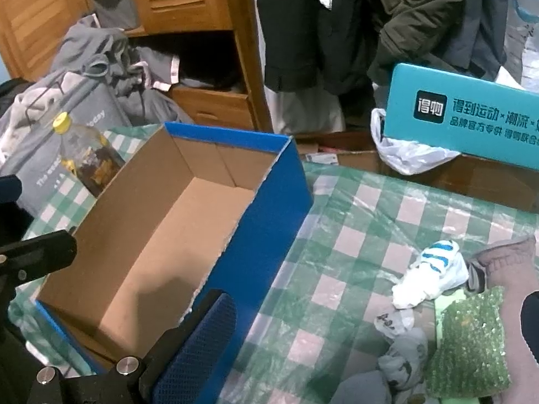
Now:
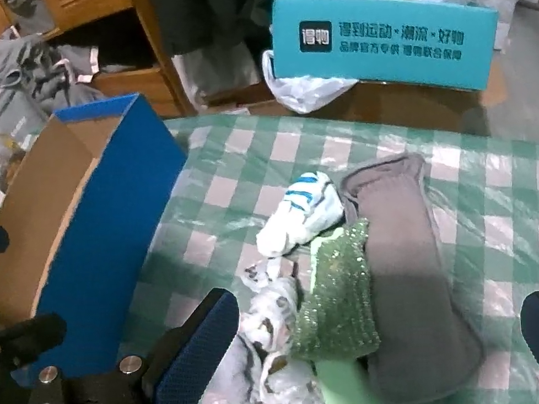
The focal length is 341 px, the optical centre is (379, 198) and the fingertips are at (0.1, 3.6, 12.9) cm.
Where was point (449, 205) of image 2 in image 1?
out of view
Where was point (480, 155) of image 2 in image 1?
out of view
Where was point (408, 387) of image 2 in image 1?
out of view
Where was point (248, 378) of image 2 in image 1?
out of view
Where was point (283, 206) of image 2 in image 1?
[422, 267]
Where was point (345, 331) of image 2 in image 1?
[481, 374]
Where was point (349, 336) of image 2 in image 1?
[485, 378]
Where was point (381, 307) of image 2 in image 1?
[511, 357]
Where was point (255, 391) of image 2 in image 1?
out of view
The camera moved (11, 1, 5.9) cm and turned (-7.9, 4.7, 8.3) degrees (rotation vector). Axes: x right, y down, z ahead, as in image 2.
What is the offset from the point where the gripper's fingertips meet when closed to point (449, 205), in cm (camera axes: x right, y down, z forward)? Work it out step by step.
Same point in image 1: out of view, so can't triangulate
Estimated depth: about 34.6 cm
Right of the camera = (x - centre x) * depth / focal length = (449 - 379) * 34.6 / 341 = 7.1 cm
Down from the camera = (y - centre y) * depth / focal length = (205 - 198) * 34.6 / 341 = 0.7 cm
Offset = (right, down, depth) - fingertips = (7.1, 0.7, 34.6) - (0.1, 3.6, 12.9) = (7.0, -2.9, 21.7) cm
Between the fingers? no
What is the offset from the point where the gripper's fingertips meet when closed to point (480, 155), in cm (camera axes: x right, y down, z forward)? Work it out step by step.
Same point in image 1: out of view, so can't triangulate
Estimated depth: about 36.0 cm
Right of the camera: about 11.0 cm
Down from the camera: about -4.6 cm
Offset = (right, down, depth) - fingertips = (11.0, -4.6, 36.0) - (0.1, 3.6, 12.9) = (10.9, -8.2, 23.1) cm
Between the fingers? no
